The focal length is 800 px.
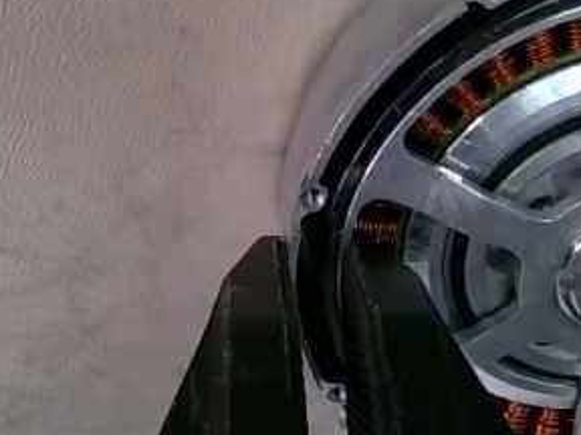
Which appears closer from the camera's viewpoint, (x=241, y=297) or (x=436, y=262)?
(x=241, y=297)

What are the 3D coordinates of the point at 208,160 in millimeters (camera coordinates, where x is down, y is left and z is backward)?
(-9, 13, -127)

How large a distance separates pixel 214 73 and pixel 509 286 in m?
0.05

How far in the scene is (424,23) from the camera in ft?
0.31

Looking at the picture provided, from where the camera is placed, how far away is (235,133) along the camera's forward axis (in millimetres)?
126

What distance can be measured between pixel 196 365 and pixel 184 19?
2.25 inches

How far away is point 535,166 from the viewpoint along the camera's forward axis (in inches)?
3.97

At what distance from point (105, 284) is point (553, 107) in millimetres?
76

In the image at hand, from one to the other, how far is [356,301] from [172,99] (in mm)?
48

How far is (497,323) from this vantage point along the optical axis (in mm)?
110

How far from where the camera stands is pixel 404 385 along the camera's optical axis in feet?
0.24

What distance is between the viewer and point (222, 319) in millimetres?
80

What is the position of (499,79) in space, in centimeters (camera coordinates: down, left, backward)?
(-1.7, -2.5, -9.8)

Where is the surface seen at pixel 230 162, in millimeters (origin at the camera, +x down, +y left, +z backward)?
(-9, 9, -128)

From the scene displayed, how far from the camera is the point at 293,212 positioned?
10.4cm

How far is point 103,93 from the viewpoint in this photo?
11.5 cm

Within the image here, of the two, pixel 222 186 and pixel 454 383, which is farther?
pixel 222 186

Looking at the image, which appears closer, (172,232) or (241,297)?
(241,297)

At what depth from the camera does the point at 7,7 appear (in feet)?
0.34

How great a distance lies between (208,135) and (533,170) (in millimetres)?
49

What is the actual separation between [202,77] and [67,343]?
5.4 centimetres
